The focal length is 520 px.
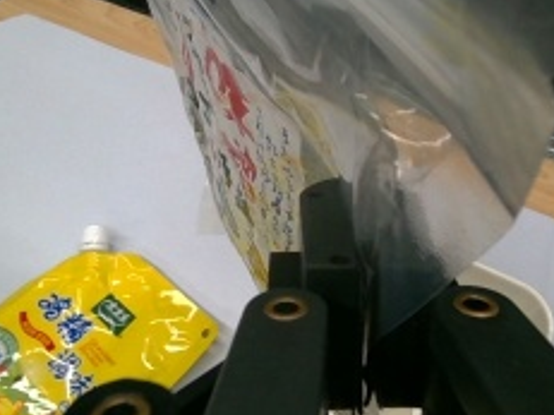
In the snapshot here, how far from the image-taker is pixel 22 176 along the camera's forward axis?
48.8 centimetres

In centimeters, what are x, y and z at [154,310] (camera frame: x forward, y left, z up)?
(39.5, 9.0, -7.6)

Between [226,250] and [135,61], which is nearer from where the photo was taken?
[226,250]

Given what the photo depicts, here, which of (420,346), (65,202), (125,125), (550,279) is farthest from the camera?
(125,125)

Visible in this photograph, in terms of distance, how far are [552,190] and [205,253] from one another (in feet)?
1.01

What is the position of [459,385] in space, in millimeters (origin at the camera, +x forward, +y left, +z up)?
(63, -22, -22)

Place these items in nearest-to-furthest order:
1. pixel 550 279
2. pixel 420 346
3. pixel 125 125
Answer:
1. pixel 420 346
2. pixel 550 279
3. pixel 125 125

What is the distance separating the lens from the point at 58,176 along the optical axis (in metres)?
0.48

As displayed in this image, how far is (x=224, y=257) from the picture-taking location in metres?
0.43

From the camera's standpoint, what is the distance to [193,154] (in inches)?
19.17

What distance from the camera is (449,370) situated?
0.218 ft

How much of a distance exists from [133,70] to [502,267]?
412 millimetres

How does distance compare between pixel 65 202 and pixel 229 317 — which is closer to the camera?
pixel 229 317

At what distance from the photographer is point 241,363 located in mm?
62

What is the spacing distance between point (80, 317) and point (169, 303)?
6.6cm

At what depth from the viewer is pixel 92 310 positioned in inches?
15.75

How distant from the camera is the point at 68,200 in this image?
0.47m

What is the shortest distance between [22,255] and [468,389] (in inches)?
17.57

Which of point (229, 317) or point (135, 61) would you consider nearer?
point (229, 317)

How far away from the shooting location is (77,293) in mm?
407

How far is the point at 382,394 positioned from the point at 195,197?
1.276 feet

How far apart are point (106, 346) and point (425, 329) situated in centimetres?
34.9

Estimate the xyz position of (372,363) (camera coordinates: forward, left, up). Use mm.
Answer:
(82, -15, -24)
